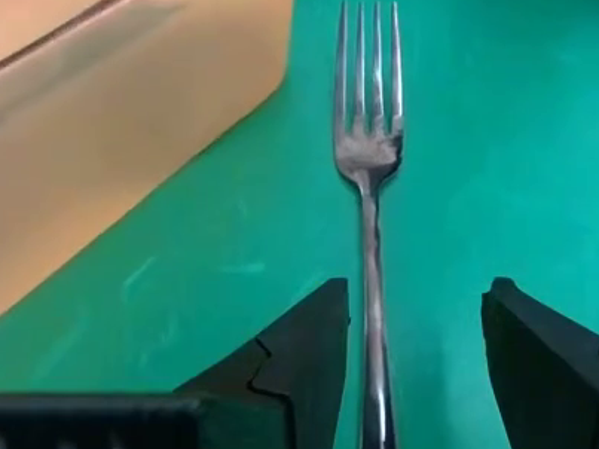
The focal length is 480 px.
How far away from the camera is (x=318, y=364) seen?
0.073 meters

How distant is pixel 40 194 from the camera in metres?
0.132

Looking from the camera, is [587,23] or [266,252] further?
[587,23]

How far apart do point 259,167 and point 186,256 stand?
39 millimetres

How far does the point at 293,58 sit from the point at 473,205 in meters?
0.094

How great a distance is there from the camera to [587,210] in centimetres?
15.5

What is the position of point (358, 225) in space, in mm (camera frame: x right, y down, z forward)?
(20, 0, 155)

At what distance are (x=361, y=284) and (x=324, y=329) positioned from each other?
69 millimetres

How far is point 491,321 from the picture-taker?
9.0cm

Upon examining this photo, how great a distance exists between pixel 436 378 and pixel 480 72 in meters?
0.126

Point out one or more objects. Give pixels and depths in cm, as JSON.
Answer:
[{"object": "yellow tray", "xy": [66, 112], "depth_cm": 12.4}, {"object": "plain dark-grey fork", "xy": [366, 156], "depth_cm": 16.7}]

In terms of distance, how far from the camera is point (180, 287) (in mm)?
148

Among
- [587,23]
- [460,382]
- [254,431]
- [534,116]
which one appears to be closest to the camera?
[254,431]

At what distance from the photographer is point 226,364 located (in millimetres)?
68

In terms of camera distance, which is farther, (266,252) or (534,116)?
(534,116)

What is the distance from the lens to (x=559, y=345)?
0.221 feet

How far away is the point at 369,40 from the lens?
19.7 cm

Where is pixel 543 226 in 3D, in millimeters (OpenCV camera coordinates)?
(82, 1, 152)
